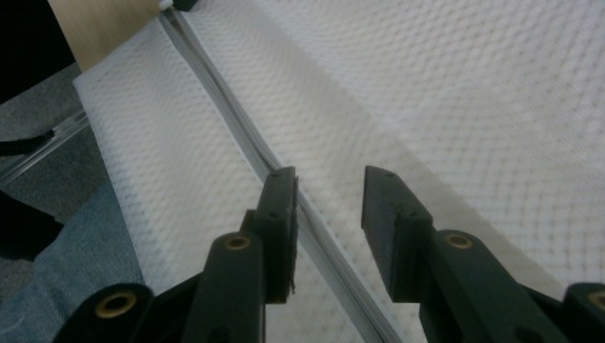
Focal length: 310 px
<question>In this picture, how far from the camera is point x=588, y=196? Round it.</question>
<answer>14 cm.</answer>
<question>Tell me the distance between the camera and point x=133, y=139. Round it.</question>
<answer>21 cm.</answer>
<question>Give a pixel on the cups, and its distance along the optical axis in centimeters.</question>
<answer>Not in view.</answer>
<question>Are the camera and the zipper at pixel x=213, y=79 more than 30 cm apart? True or false?</question>
<answer>False.</answer>
